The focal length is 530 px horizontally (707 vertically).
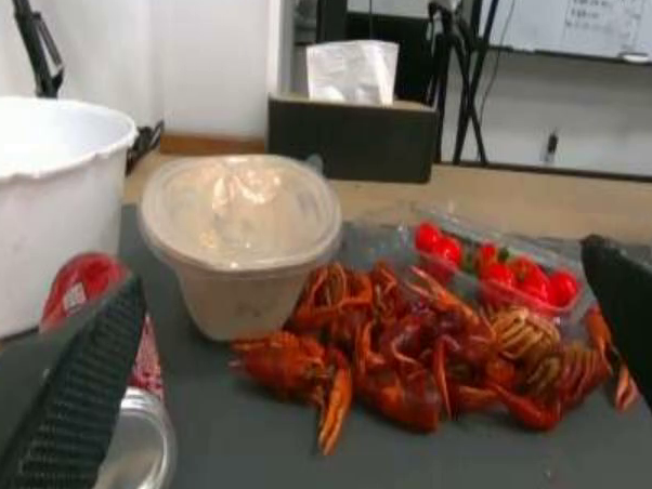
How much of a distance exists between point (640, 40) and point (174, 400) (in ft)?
9.285

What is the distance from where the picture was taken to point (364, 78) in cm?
73.3

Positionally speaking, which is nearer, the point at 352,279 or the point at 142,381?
the point at 142,381

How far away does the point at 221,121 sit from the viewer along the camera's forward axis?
76.0 centimetres

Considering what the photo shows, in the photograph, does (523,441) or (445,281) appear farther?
(445,281)

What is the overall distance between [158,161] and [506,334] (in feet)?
1.708

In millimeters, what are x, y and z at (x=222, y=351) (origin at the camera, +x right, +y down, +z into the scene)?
(-72, 56, 367)

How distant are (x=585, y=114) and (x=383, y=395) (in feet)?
9.489

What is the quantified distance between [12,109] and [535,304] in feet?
1.567

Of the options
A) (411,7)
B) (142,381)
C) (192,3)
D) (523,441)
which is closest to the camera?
(142,381)

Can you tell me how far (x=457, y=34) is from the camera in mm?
1932

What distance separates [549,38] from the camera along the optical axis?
247.6 centimetres

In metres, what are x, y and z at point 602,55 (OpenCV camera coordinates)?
(1.322, -0.679, 2.520)

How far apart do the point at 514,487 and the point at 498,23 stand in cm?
242.5

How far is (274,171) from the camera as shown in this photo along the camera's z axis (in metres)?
0.490

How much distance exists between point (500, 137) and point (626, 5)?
0.724m

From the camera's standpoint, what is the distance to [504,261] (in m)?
0.453

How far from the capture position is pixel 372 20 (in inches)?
98.22

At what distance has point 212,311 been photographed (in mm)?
347

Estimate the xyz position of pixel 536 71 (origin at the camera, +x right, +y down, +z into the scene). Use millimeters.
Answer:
(1086, -671, 2724)

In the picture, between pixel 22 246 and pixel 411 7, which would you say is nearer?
pixel 22 246

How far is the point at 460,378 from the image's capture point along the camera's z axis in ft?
1.119

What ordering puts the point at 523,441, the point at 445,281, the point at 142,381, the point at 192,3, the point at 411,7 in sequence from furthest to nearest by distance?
the point at 411,7, the point at 192,3, the point at 445,281, the point at 523,441, the point at 142,381
